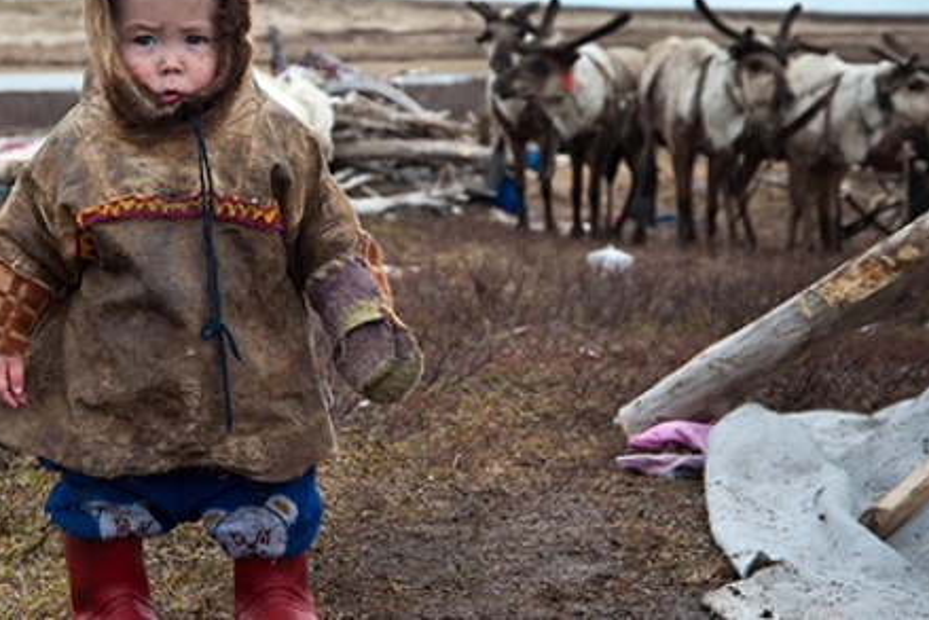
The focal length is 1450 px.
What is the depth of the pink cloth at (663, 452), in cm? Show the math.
Opposite edges: (616, 458), (704, 467)
Physical size ~ 34.6 cm
Size in the image = sqrt((704 - 616)**2 + (467 - 458)**2) = 88 px
Depth = focal length * physical size / size in the image = 1450 * 34.6 / 88 = 570.1 cm
